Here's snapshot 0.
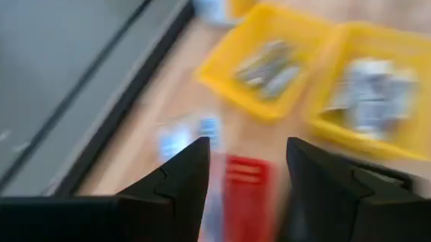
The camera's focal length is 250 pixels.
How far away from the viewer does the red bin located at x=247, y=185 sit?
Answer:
Roughly 9.9 inches.
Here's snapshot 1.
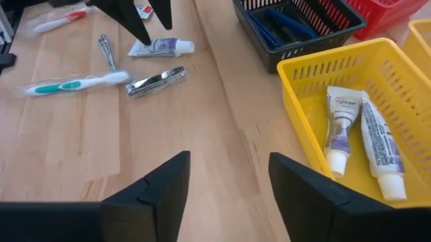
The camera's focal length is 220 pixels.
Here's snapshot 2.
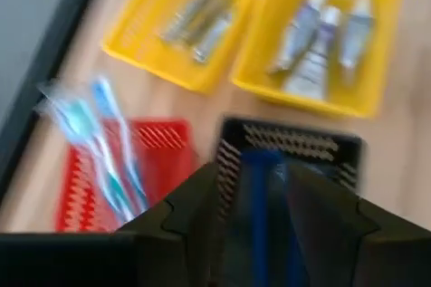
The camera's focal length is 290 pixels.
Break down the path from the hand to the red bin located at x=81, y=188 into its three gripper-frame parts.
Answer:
5.3 inches to the left, then 3.1 inches down, then 4.7 inches forward.
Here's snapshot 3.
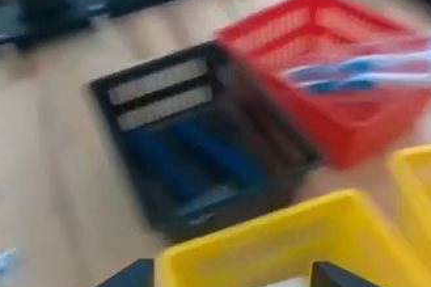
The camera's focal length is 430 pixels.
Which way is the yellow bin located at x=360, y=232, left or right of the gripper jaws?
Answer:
Right.
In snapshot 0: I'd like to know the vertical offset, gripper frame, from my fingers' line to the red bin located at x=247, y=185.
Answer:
4.2 inches down.
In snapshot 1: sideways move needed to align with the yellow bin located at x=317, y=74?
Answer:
3.8 inches to the right.
